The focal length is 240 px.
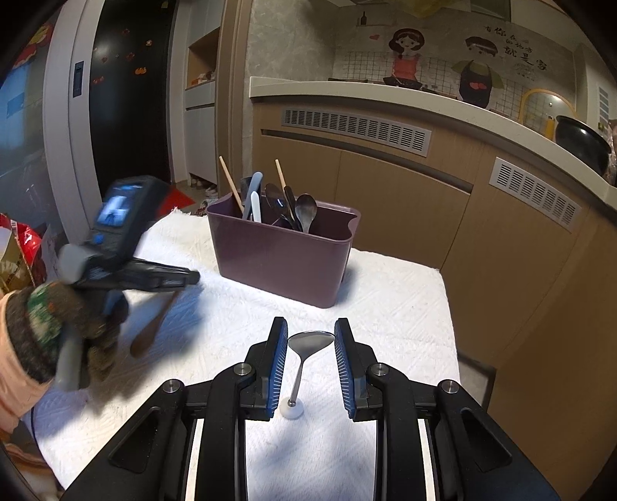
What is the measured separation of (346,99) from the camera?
2.094 feet

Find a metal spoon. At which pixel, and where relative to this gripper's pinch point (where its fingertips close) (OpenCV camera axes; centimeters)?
(305, 347), offset (-0.3, 1.0, -0.7)

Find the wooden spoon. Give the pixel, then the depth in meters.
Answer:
(152,328), 0.246 meters

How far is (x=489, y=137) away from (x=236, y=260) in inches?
25.63

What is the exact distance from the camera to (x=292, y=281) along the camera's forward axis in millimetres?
294

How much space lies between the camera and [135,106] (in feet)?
4.498

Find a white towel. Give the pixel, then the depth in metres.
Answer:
(386, 308), 0.311 metres

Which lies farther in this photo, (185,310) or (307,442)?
(185,310)

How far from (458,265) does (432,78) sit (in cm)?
95.1

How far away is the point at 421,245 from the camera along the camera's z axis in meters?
0.695

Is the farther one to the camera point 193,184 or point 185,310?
point 193,184

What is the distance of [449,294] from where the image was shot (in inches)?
27.05

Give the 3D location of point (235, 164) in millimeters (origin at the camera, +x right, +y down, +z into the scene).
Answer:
(-350, -459, 1018)

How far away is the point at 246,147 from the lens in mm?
1009

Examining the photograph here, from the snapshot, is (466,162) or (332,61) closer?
(466,162)

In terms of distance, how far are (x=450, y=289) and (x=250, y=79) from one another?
1172 millimetres

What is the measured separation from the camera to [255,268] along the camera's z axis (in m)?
0.302

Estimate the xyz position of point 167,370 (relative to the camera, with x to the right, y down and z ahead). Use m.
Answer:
(-0.155, 0.120, 0.206)

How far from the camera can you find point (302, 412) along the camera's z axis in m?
0.194

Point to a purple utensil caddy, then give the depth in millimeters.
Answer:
[285,266], 282 millimeters

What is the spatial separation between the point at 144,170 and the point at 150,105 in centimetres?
65.6
